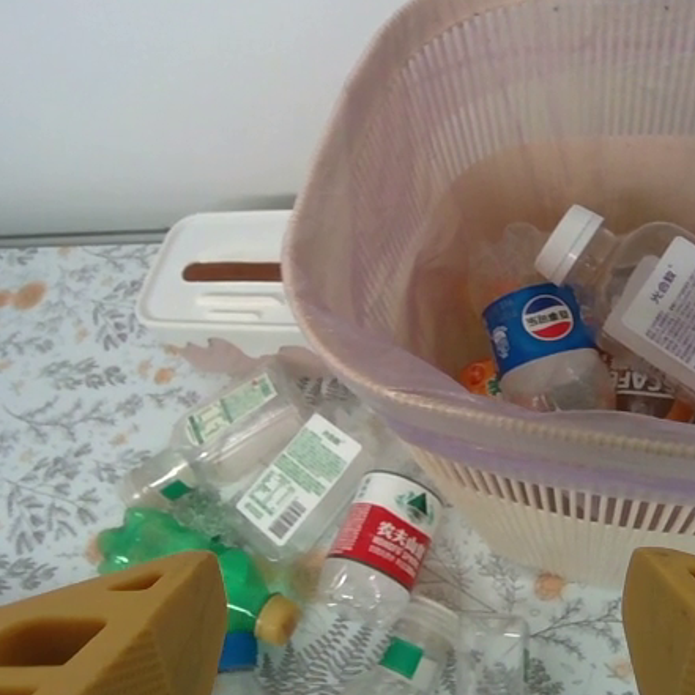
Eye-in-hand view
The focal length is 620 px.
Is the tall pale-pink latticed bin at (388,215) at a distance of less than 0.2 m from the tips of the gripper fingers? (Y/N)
N
